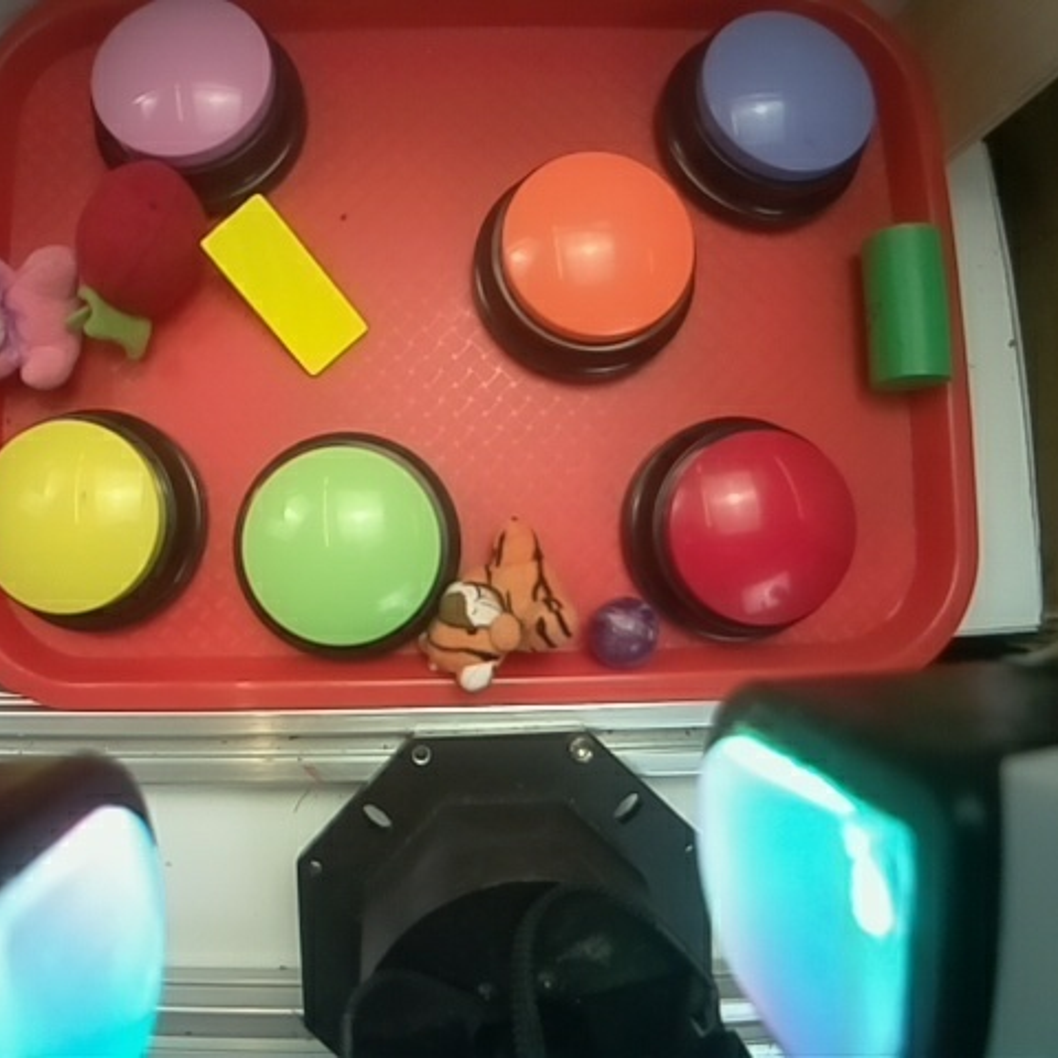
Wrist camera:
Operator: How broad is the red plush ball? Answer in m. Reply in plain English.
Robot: The real width of the red plush ball is roughly 0.045 metres.
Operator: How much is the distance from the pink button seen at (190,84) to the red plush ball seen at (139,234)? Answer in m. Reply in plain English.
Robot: Measured point to point, the pink button and the red plush ball are 0.062 metres apart.
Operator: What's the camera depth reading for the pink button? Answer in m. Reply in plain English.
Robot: The image puts the pink button at a depth of 0.261 metres.
